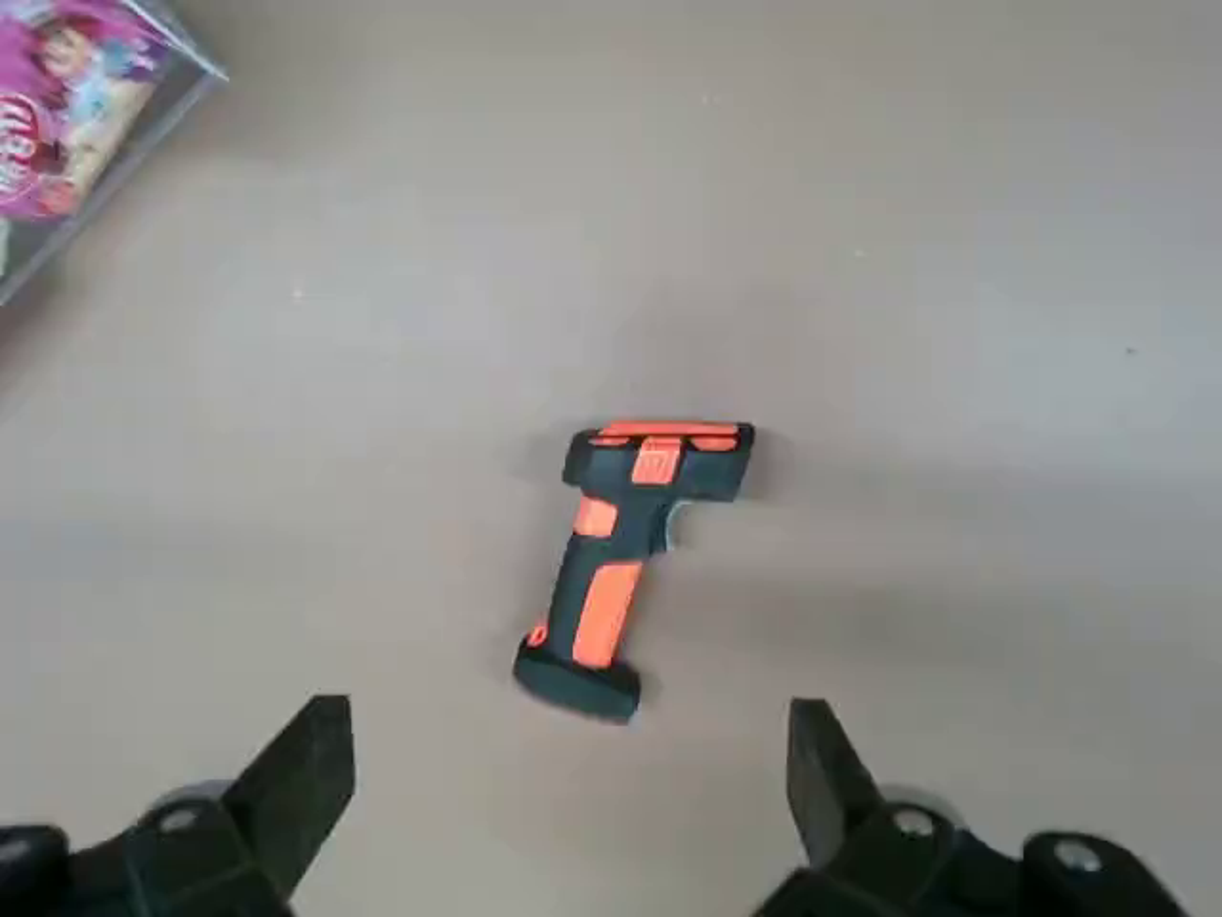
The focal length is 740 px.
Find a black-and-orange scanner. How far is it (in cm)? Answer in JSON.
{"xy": [634, 472], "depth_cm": 40.9}
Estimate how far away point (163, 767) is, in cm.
50.2
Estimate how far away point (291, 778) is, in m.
0.113
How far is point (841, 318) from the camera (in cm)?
44.6
